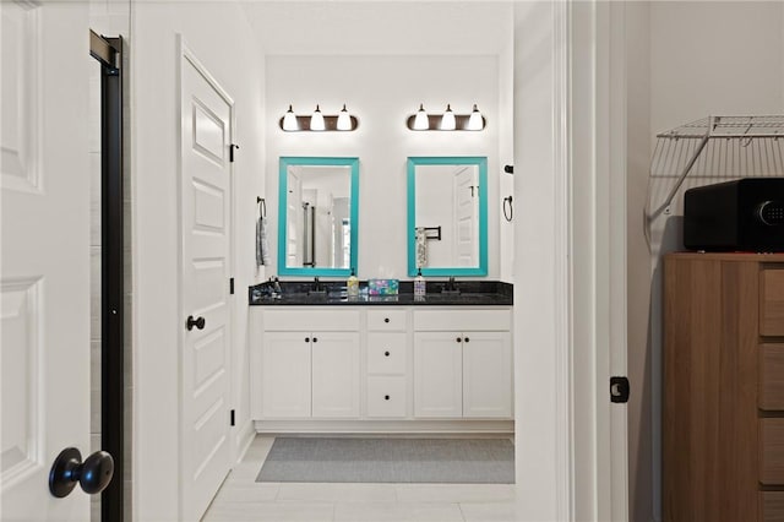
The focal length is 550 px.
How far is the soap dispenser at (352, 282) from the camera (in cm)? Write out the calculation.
Edge pixels: (352, 270), (352, 297)
Real size ≈ 19.8 cm
Size in pixels = 297 - 270 = 27 px
Distance from the camera = focal length · real size / size in pixels = 550 · 19.8 / 27 = 403.3 cm
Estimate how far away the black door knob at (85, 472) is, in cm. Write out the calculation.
Edge pixels: (49, 472), (114, 472)
Real size ≈ 8.5 cm
Size in pixels = 114 - 49 = 65 px
Distance from the camera = focal length · real size / size in pixels = 550 · 8.5 / 65 = 71.9 cm
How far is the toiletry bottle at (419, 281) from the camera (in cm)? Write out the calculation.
Edge pixels: (419, 268), (419, 298)
Real size ≈ 22.0 cm
Size in pixels = 298 - 268 = 30 px
Distance from the camera = focal length · real size / size in pixels = 550 · 22.0 / 30 = 403.3 cm
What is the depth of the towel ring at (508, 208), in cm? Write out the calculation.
Edge pixels: (507, 195), (508, 222)
Real size ≈ 18.9 cm
Size in pixels = √((508 - 507)² + (222 - 195)²) = 27 px
Distance from the camera = focal length · real size / size in pixels = 550 · 18.9 / 27 = 385.0 cm
